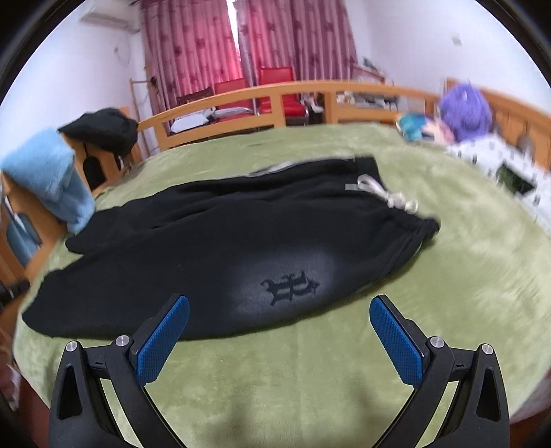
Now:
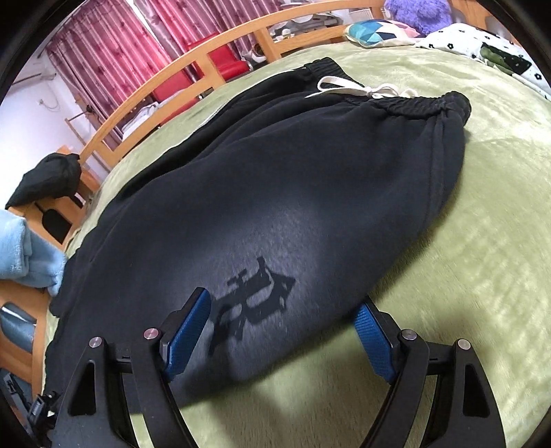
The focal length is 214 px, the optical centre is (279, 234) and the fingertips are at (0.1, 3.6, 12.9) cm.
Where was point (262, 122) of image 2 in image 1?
[315, 194]
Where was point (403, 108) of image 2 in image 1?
[399, 219]
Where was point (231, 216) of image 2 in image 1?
[286, 245]
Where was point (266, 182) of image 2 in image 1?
[311, 235]
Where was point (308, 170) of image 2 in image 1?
[335, 236]
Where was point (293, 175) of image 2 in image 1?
[327, 236]
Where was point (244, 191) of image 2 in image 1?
[297, 234]
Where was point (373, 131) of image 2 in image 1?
[376, 228]
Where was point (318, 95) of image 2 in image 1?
[355, 191]
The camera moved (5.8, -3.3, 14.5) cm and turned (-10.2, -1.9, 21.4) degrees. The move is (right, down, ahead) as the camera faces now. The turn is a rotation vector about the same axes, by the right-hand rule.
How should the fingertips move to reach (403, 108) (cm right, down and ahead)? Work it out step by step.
Match in image 1: (399, 219)
Lens distortion: too large to triangulate
Estimated depth ≈ 16.6 cm
Right of the camera ≈ 12.9 cm
Down from the camera ≈ -13.2 cm
From the fingertips = (right, down, depth) − fingertips = (12.9, -13.2, 16.6) − (0.1, 3.6, 12.9) = (12.8, -16.8, 3.7) cm
Between the fingers? no
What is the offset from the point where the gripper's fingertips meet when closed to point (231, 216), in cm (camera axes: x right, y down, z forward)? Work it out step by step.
Match in image 1: (286, 245)
Lens distortion: small
With the camera's turn undone = (286, 245) rotated by (10.2, 1.9, -21.4) degrees = (290, 203)
Parallax in x = 290 − 231 = 59 px
Pixels from centre = 290 − 279 = 11 px
Depth = (focal length × move right − pixels from centre × move ahead) ÷ parallax = (214 × 5.8 − 11 × 14.5) ÷ 59 = (1241.2 − 159.5) ÷ 59 = 1081.7 ÷ 59 = 18.3 cm
Right of the camera = (x − centre x) × depth ÷ focal length = (231 − 279) × 18.3 ÷ 214 = -4.1 cm
Down from the camera = (y − centre y) × depth ÷ focal length = (216 − 234) × 18.3 ÷ 214 = -1.5 cm
From the fingertips = (right, down, depth) − fingertips = (-4.1, -1.5, 18.3) − (0.1, 3.6, 12.9) = (-4.2, -5.1, 5.4) cm
Between the fingers? no
